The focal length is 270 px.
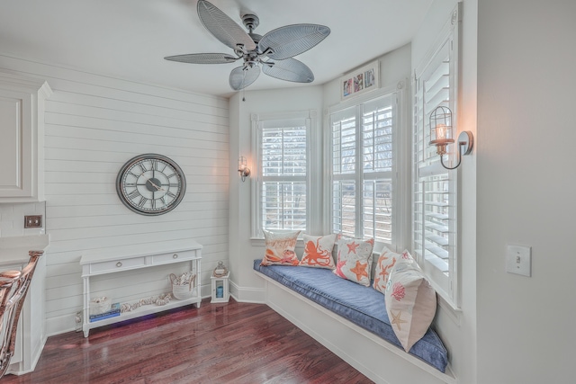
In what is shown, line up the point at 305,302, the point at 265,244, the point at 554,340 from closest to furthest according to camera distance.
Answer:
the point at 554,340
the point at 305,302
the point at 265,244

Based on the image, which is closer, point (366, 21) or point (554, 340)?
point (554, 340)

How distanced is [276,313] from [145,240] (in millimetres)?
1769

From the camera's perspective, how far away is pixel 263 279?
3496mm

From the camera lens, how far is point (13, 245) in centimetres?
248

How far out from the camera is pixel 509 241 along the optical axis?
1.20 metres

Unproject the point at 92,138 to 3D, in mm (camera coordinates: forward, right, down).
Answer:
(2904, -2080, -564)

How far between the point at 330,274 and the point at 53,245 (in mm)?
2810

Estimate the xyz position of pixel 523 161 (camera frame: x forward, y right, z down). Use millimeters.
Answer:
(1156, 996, -129)

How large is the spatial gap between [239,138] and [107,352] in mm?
2585

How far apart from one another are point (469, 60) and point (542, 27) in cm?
28

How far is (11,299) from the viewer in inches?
48.6

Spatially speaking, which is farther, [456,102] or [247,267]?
[247,267]

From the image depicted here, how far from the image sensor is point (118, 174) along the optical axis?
9.99ft

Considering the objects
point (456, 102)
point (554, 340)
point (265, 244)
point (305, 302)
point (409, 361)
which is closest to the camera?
point (554, 340)

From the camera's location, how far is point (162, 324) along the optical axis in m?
2.94

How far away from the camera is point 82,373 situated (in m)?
2.15

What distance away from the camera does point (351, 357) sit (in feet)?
7.39

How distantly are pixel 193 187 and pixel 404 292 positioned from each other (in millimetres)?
2744

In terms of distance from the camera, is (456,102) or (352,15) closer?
(456,102)

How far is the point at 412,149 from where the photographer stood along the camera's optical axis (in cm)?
237

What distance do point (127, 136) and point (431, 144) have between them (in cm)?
308

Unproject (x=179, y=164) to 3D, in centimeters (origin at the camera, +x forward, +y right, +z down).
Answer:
(343, -136, -35)
